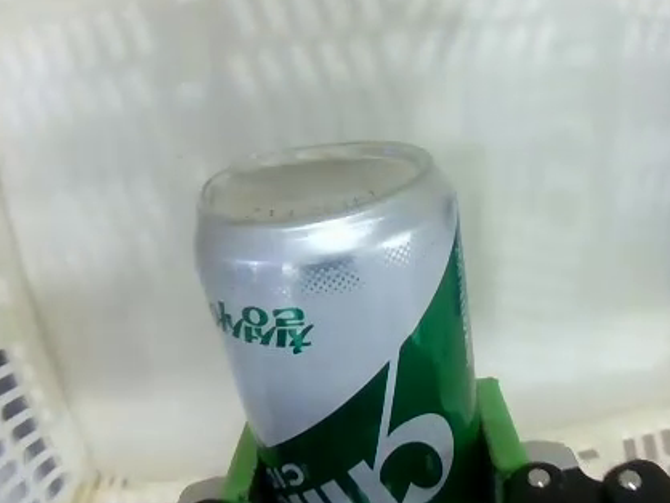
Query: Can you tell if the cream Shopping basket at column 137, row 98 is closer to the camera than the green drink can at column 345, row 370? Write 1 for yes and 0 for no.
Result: 0
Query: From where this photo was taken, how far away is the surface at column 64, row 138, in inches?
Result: 8.5 inches.
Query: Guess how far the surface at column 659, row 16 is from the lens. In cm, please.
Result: 20.2 centimeters.
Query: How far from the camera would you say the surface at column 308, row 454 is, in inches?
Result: 4.2 inches.
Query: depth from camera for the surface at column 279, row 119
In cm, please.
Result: 21.8 centimeters.
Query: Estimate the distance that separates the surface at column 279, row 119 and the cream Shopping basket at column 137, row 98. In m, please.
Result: 0.057 meters.
